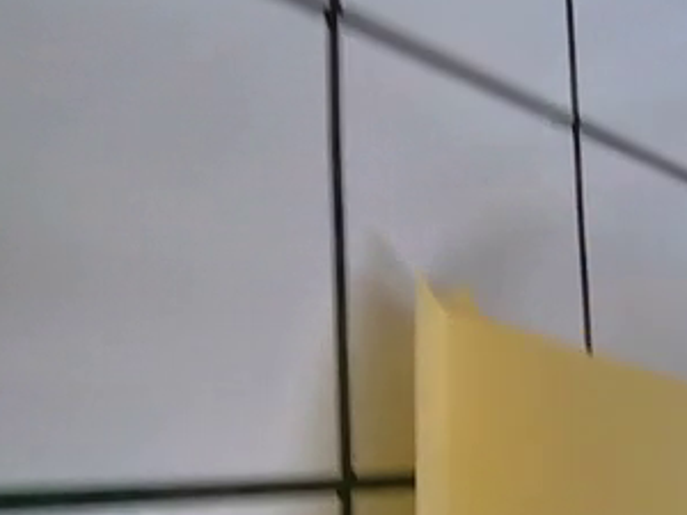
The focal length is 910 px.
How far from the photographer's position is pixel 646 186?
0.298 meters

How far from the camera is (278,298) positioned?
0.572 ft

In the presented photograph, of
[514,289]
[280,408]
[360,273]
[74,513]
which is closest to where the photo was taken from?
[74,513]

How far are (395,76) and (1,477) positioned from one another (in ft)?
0.416

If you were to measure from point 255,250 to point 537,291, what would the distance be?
0.319 ft

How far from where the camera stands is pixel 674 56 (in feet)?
1.084

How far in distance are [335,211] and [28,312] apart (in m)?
0.073

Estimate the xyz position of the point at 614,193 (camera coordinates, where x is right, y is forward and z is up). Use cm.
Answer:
(8.2, 28.2, 1.9)

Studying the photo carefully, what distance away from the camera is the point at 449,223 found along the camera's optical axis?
21.9 cm

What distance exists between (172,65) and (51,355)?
2.31 inches

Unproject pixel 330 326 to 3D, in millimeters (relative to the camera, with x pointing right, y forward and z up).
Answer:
(-3, 183, -14)

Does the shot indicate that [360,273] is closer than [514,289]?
Yes

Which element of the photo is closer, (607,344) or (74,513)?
(74,513)

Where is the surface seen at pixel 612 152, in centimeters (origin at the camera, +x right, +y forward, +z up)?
(8.2, 28.5, 3.1)

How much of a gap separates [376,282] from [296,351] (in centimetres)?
2.9

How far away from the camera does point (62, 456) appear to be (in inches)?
5.35

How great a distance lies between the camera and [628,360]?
0.272 m

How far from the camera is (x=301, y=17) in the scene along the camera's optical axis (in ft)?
0.634

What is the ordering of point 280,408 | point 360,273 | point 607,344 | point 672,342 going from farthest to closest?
point 672,342
point 607,344
point 360,273
point 280,408

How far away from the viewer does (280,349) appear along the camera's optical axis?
172mm

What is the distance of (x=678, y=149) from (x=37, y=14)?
0.239 meters

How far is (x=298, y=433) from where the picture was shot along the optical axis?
0.172 metres

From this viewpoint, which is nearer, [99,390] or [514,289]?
[99,390]
